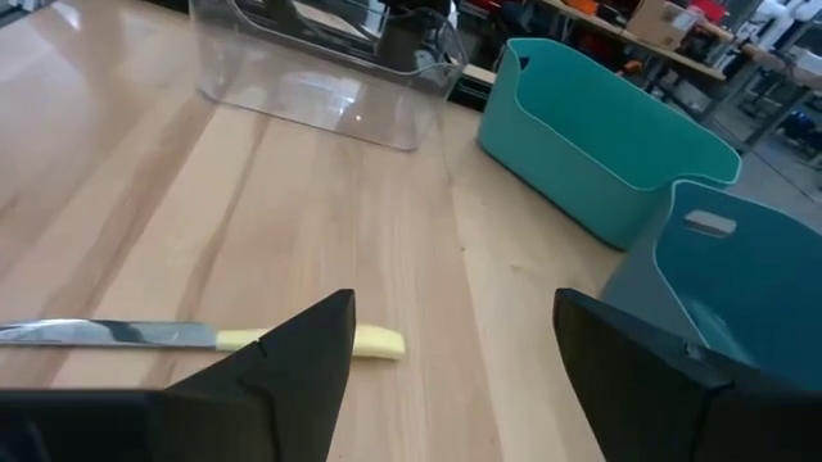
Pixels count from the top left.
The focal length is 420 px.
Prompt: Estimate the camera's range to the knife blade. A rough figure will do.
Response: 20 cm

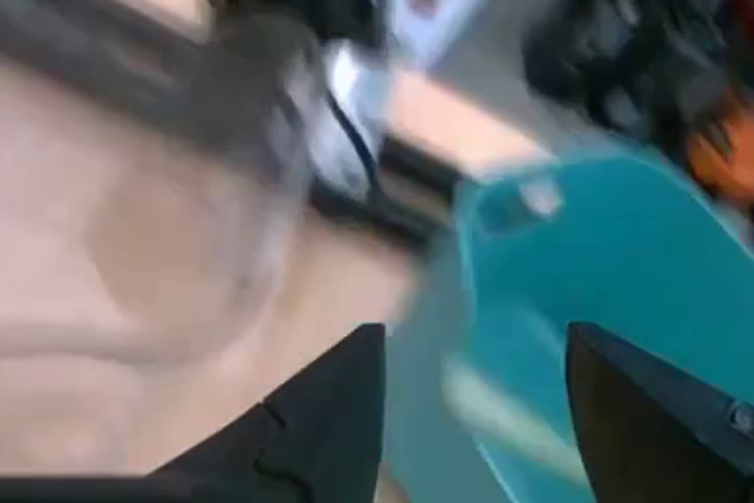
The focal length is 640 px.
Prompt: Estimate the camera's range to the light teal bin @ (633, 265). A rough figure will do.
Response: 34 cm

